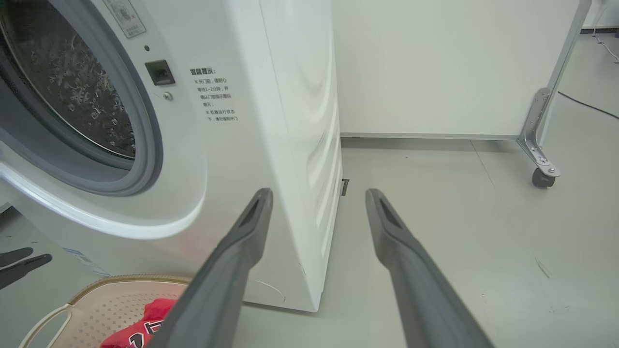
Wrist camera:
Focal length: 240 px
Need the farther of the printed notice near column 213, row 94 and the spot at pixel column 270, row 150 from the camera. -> The spot at pixel column 270, row 150.
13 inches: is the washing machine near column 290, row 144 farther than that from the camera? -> No.
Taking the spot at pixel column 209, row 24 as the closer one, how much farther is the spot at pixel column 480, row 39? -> Approx. 15.5 inches.
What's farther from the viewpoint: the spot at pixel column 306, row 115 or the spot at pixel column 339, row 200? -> The spot at pixel column 339, row 200.
